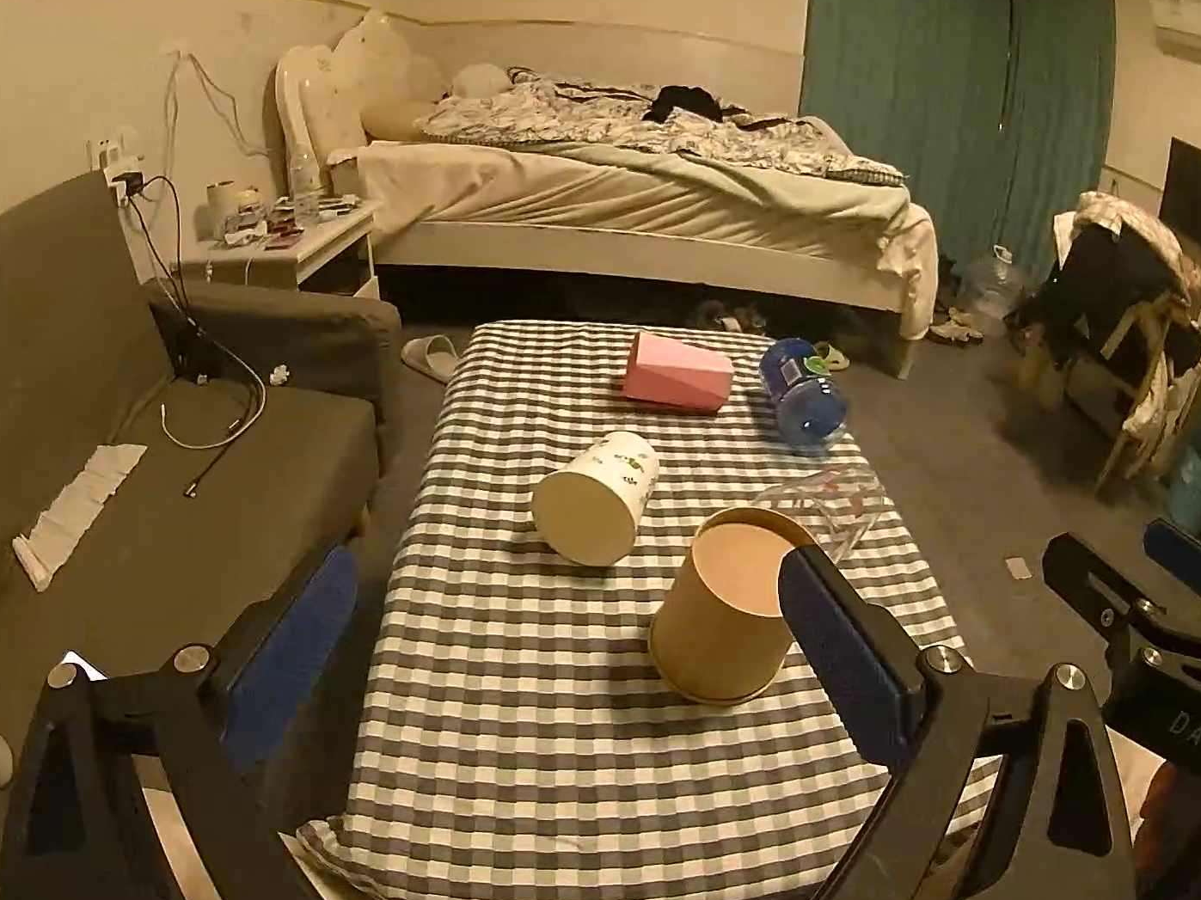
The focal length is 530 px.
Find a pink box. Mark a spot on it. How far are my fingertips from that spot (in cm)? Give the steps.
Where the fingertips would meet: pixel (564, 537), depth ≈ 13.1 cm
Pink box: pixel (678, 374), depth ≈ 46.8 cm
Forward = object depth − fingertip depth = 46.8 − 13.1 = 33.7 cm
Right of the fingertips ≈ 10.2 cm
Down from the fingertips ≈ -5.7 cm
Total distance = √(forward² + right² + down²) = √(33.7² + 10.2² + (-5.7)²) = 35.7 cm
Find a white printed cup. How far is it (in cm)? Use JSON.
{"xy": [587, 506], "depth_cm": 31.8}
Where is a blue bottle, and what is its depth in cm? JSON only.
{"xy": [811, 409], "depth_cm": 43.2}
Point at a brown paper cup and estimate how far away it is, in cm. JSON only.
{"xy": [716, 638], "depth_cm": 23.3}
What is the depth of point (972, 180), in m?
2.50
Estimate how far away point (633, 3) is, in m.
2.21
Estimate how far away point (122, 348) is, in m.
0.70
